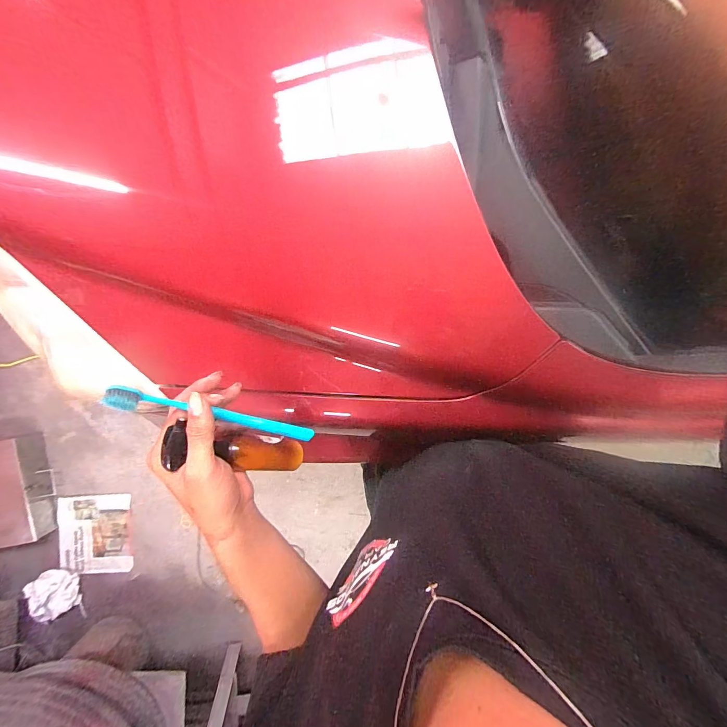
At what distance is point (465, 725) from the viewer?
0.514ft

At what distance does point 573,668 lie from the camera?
14.9 centimetres

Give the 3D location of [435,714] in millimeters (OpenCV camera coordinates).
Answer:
(34, 166, 168)

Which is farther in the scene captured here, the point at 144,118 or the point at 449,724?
the point at 144,118

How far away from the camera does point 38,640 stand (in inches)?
46.49

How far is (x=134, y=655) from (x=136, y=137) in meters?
1.740

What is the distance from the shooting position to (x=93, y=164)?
986 millimetres

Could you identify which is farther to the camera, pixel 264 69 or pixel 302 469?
pixel 264 69

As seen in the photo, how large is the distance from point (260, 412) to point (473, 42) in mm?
473

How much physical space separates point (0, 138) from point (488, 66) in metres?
0.925

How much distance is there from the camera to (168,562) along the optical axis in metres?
1.389

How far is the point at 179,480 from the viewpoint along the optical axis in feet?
0.993

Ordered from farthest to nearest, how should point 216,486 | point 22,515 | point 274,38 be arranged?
point 274,38
point 22,515
point 216,486

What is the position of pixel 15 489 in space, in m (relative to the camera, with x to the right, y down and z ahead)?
(-1.203, 0.435, 1.233)

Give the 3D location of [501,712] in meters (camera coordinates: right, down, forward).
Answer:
(0.059, 0.150, 0.153)

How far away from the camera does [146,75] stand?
1.205m

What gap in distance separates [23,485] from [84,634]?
55.8 centimetres

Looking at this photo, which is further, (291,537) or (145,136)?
(291,537)

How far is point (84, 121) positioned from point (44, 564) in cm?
146.4

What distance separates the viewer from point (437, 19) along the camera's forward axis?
330mm

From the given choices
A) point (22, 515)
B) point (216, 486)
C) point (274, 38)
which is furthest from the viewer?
point (274, 38)

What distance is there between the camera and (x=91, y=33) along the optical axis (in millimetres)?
1017

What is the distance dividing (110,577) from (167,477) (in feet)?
4.790
